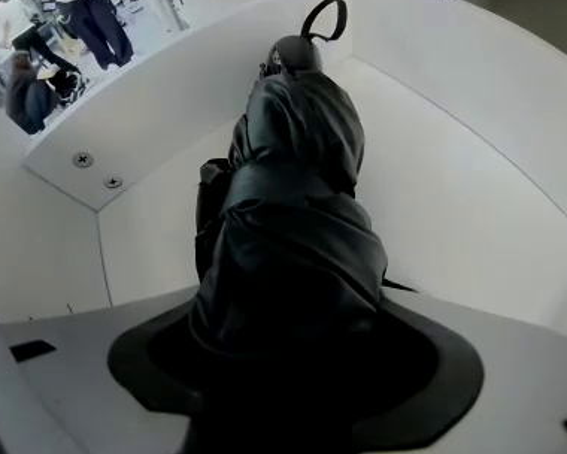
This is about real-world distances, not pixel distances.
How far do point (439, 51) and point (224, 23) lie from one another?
0.149 metres

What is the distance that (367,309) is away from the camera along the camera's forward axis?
0.308 ft

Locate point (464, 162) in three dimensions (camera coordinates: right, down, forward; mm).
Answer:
(122, -38, 121)

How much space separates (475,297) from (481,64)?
139 mm

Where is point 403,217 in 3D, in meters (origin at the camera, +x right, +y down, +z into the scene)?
(0.071, -0.004, 0.125)

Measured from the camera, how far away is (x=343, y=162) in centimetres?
10.5

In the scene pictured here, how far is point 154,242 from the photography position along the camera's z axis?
15.3 cm

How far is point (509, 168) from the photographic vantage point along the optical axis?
0.359 ft

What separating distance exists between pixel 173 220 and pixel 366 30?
218 mm

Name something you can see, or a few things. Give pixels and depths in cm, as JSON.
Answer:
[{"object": "umbrella", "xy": [291, 176], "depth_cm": 10.0}]

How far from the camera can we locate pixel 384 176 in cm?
13.5

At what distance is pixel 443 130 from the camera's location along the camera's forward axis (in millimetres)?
130

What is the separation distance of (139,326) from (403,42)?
0.235m

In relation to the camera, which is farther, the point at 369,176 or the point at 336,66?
the point at 336,66

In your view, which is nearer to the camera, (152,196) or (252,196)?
(252,196)

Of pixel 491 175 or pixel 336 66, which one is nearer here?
pixel 491 175

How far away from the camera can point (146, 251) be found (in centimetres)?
15.2

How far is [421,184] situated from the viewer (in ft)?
0.416
